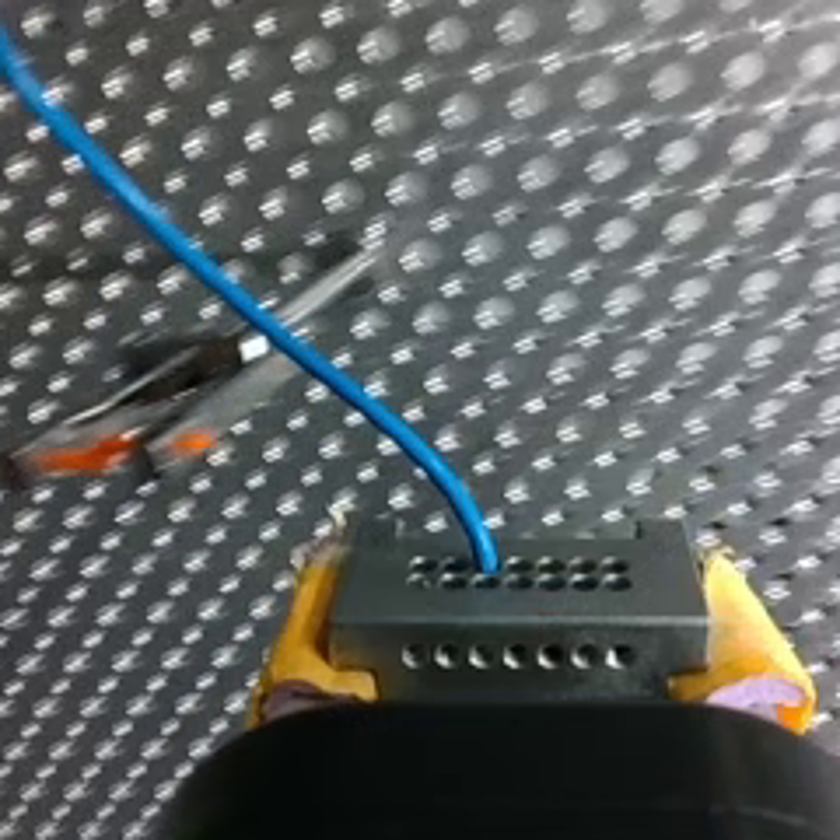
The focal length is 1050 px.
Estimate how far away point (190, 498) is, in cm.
36.5
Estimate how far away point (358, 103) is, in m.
0.30
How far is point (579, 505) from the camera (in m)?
0.34
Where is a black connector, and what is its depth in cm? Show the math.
Pixel: (519, 607)
Edge pixels: (327, 609), (705, 614)
Size in the image = sqrt((705 - 327)**2 + (614 - 609)**2) = 378 px
Actual size ~ 4.4 cm
Distance from the camera = focal length * actual size / size in the image = 1050 * 4.4 / 378 = 12.2 cm
